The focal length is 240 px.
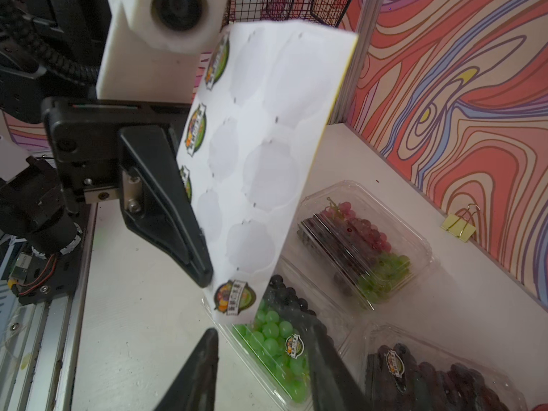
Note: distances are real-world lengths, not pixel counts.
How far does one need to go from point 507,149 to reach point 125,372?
2.347 feet

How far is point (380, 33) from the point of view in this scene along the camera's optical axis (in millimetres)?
672

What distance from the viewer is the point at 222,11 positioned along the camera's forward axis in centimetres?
10.2

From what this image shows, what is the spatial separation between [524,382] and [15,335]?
703 millimetres

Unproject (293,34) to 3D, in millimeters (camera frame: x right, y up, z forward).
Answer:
(6, 48, 73)

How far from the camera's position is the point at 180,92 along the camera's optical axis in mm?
147

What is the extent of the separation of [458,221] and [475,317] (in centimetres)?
18.9

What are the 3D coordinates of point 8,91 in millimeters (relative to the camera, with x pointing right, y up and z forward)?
(-210, 84, 183)

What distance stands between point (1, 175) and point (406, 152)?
2.606 ft

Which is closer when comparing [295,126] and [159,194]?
[295,126]

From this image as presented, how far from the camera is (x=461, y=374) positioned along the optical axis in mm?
294

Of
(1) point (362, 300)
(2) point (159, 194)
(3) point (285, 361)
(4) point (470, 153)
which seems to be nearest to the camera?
(2) point (159, 194)

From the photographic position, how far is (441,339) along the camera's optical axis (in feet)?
1.26

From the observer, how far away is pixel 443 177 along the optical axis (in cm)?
58.7

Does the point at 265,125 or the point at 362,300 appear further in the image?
the point at 362,300

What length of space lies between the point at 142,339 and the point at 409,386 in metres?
0.34

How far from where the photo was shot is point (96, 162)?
0.470ft

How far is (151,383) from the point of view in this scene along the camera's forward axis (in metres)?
0.30

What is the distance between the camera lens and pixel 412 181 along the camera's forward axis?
2.171ft

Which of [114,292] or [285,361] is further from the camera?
[114,292]

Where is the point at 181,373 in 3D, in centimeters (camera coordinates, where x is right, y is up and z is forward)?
(-2.7, -4.6, 7.2)

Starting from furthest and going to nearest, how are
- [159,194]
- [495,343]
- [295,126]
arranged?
[495,343], [159,194], [295,126]

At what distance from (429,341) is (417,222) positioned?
24.2 centimetres
